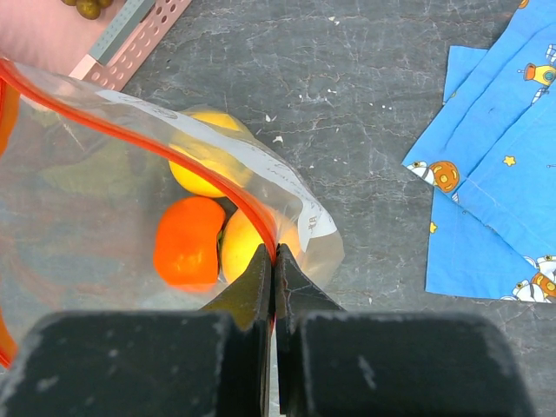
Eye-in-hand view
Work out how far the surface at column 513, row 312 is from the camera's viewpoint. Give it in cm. 35.9cm
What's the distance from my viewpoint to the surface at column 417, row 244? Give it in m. 0.361m
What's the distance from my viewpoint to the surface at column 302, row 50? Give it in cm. 36.4cm
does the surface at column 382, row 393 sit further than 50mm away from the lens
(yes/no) no
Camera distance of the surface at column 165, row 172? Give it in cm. 36.0cm
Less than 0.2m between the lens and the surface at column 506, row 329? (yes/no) no
